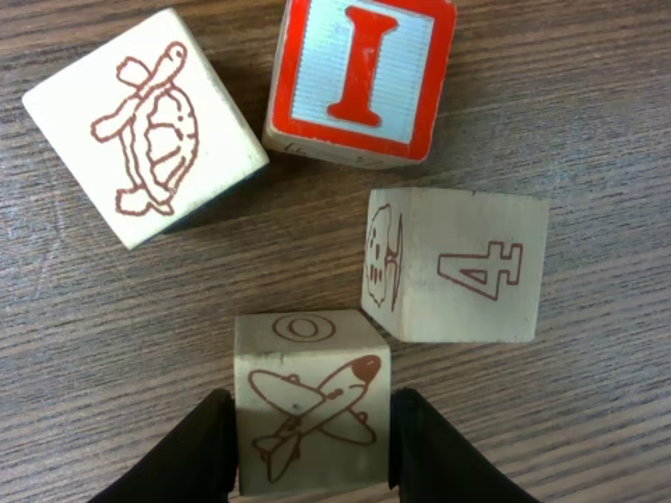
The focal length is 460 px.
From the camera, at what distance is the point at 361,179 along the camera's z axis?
0.113m

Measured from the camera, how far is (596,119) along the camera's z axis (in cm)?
12.4

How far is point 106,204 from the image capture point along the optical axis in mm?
75

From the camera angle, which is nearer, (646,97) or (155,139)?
(155,139)

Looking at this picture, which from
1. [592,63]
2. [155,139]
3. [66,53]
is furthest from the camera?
[592,63]

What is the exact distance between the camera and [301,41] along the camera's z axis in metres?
0.077

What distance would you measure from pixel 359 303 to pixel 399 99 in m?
0.054

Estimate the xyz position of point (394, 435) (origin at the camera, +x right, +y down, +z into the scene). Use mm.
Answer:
(12, 37, 91)

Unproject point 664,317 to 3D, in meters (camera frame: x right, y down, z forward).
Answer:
(0.098, 0.020, 0.138)

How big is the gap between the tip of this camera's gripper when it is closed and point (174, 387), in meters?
0.039

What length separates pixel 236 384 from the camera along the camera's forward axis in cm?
8.6

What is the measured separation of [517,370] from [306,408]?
2.82 inches

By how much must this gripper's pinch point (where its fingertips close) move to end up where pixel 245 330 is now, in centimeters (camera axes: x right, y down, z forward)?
(-1.6, -1.6, 0.6)

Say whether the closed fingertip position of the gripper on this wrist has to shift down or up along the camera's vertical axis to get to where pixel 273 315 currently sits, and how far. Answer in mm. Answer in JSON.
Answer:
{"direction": "up", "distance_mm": 18}

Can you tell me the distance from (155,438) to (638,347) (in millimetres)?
139

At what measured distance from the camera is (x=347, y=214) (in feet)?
0.374

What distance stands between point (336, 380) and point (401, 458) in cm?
1.9

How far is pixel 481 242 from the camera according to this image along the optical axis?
89mm

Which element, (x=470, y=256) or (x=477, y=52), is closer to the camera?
(x=470, y=256)

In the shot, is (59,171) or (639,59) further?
(639,59)

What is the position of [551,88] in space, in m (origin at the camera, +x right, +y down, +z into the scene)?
(0.057, -0.043, 0.121)

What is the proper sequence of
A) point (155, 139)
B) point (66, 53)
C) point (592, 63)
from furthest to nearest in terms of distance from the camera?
point (592, 63)
point (66, 53)
point (155, 139)

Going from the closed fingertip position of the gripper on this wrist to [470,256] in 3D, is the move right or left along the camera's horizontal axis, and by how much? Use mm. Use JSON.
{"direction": "right", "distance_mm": 31}

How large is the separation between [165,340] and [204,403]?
32mm

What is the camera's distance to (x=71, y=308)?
4.08 inches

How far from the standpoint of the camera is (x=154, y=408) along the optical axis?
110mm

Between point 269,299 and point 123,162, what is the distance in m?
0.050
